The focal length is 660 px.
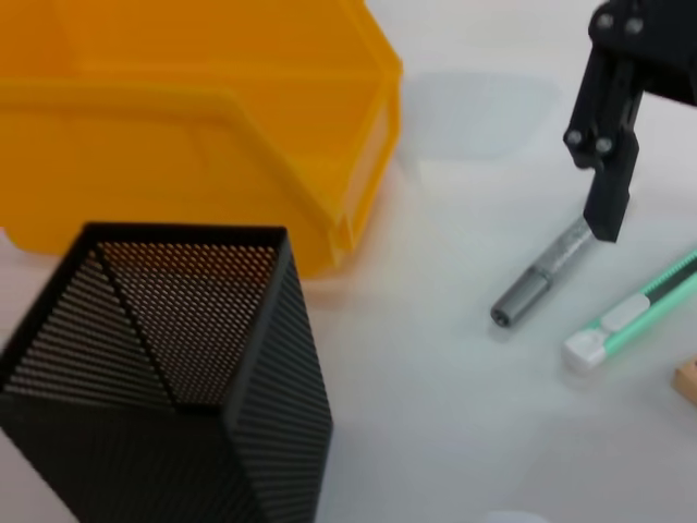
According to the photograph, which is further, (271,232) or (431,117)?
(431,117)

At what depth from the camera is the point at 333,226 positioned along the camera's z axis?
0.29 meters

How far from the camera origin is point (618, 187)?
230mm

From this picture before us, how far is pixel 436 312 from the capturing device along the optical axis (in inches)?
12.64

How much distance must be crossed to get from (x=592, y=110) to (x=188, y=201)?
0.18 metres

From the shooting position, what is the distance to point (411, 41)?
1.740 feet

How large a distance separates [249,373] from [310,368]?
64 mm

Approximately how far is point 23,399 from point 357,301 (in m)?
0.18

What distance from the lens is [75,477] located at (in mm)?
196

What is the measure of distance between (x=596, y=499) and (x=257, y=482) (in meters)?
0.13

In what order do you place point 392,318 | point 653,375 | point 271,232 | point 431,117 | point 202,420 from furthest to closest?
point 431,117 → point 392,318 → point 653,375 → point 271,232 → point 202,420

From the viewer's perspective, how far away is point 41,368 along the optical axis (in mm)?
201

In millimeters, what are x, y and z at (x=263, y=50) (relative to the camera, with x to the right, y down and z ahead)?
(-45, -123, 383)

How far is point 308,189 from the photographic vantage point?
280 mm

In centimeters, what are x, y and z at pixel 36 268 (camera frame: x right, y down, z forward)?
(-17.3, 0.3, 37.9)

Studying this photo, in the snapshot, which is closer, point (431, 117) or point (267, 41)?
point (267, 41)

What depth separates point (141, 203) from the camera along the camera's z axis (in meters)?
0.33

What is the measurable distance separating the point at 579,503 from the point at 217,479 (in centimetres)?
14.0

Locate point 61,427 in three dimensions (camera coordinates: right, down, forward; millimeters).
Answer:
(-74, 43, 177)

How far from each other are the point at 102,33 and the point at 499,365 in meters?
0.30

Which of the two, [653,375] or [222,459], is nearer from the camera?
[222,459]

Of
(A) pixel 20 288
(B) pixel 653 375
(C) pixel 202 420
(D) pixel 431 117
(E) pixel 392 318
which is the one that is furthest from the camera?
(D) pixel 431 117

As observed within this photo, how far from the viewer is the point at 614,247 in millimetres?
338
